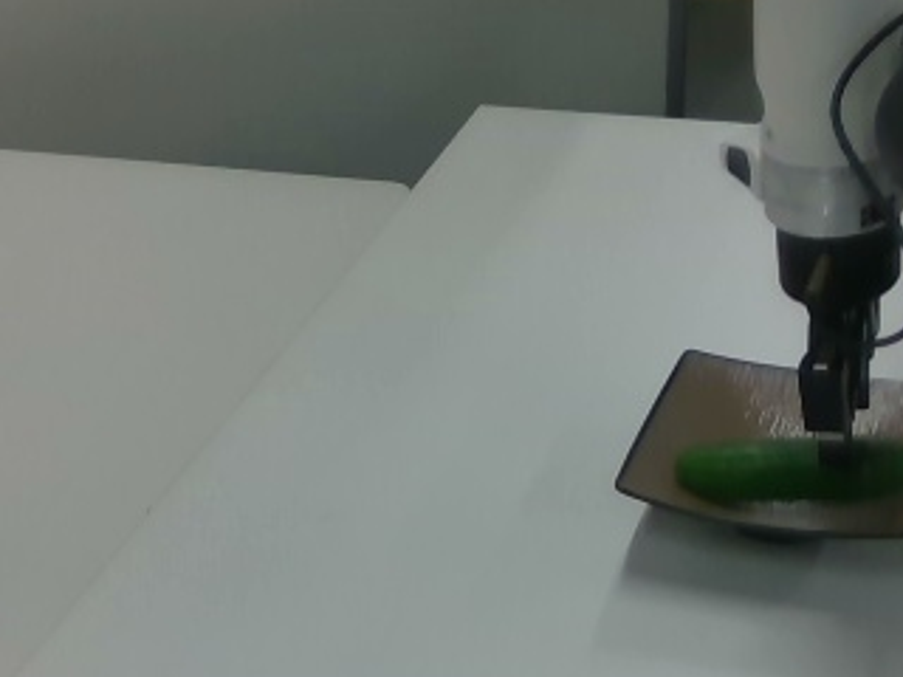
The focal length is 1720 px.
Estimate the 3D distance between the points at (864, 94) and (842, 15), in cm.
5.1
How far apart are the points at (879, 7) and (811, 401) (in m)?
0.252
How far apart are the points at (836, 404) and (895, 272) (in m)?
0.089
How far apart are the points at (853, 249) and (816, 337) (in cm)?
6.5
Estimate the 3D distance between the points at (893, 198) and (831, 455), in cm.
18.9
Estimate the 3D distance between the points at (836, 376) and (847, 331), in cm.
3.5
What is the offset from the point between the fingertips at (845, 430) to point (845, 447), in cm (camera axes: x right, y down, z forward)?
-1.0, 1.4, -3.6
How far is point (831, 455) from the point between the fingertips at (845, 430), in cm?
4.2
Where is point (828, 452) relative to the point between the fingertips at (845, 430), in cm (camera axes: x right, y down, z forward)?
-2.0, 1.8, -3.3
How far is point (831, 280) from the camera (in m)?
1.061
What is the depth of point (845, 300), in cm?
106.8
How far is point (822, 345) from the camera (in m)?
1.083
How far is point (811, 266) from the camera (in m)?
1.061
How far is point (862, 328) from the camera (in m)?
1.097
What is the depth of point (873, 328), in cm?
113.6
